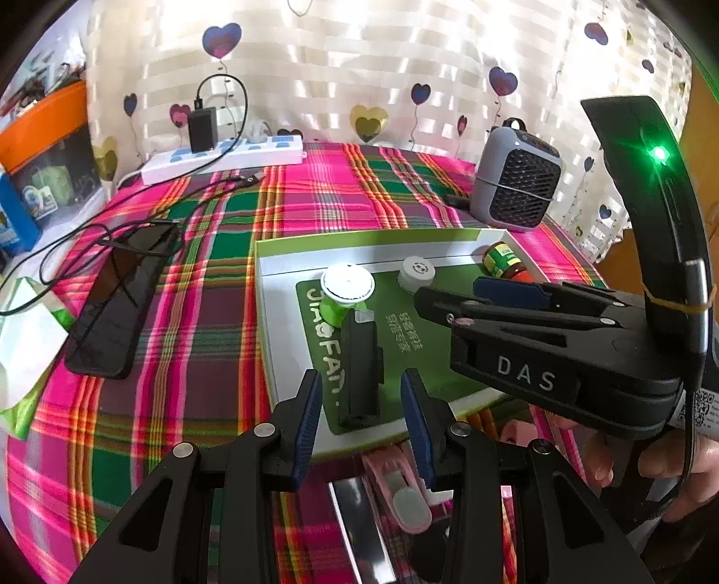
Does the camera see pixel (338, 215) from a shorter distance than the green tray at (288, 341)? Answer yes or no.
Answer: No.
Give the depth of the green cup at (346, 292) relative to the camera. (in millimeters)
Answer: 168 mm.
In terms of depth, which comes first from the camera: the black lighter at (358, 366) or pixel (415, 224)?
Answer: The black lighter at (358, 366).
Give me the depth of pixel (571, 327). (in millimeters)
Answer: 80 mm.
